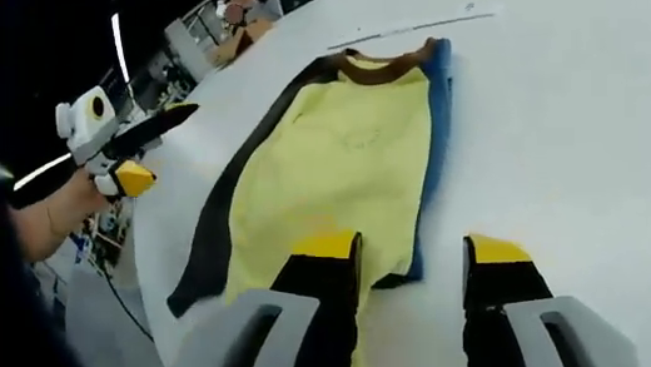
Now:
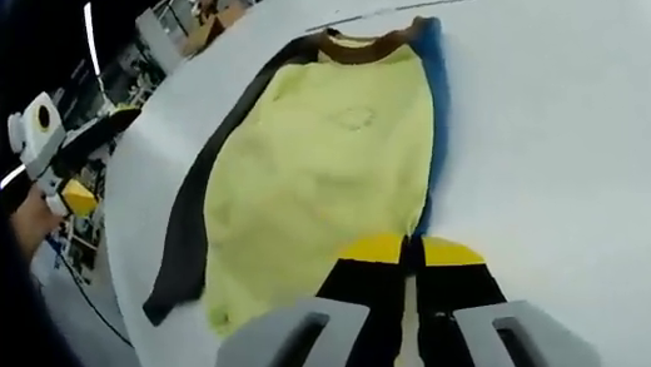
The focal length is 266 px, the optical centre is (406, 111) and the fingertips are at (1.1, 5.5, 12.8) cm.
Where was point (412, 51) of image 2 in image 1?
[422, 74]
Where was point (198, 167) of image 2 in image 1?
[226, 177]
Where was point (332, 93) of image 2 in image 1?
[349, 115]
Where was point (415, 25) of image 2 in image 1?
[427, 47]
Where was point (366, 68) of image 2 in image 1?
[380, 89]
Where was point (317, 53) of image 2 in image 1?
[337, 72]
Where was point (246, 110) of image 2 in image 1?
[271, 126]
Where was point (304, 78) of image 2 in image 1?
[325, 97]
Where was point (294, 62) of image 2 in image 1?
[316, 81]
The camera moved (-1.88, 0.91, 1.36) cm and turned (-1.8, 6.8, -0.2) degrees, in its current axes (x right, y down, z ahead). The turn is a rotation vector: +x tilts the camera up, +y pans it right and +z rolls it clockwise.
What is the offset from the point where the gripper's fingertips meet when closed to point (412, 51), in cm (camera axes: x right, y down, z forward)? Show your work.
Match in image 1: (422, 74)
Lens distortion: small
Without the rotation = (422, 74) rotated by (1.8, -6.8, 0.2) degrees = (391, 65)
Parallax in x = 391 - 412 = -21 px
Pixels from centre = 391 - 406 = -15 px
Depth = (focal length * move right - pixels from centre * move ahead) / parallax = (266 * (-1.88) - (-15) * 1.36) / (-21) = (-500.08 - (-20.4)) / (-21) = -479.68 / (-21) = 22.8 cm
Right of the camera = (x - centre x) * depth / focal length = (412 - 406) * 22.8 / 266 = 0.5 cm
Down from the camera = (y - centre y) * depth / focal length = (51 - 111) * 22.8 / 266 = -5.1 cm
From the fingertips = (right, down, depth) - fingertips = (0.5, -5.1, 22.8) - (1.1, 5.5, 12.8) = (-0.6, -10.6, 10.0) cm
Between the fingers? no
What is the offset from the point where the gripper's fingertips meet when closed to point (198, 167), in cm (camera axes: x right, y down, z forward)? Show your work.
Match in image 1: (226, 177)
Lens distortion: too large to triangulate
Depth ~ 20.7 cm
Right of the camera ~ -21.5 cm
Down from the camera ~ 5.7 cm
From the fingertips = (right, down, depth) - fingertips = (-21.5, 5.7, 20.7) - (1.1, 5.5, 12.8) = (-22.6, 0.2, 7.9) cm
Between the fingers? no
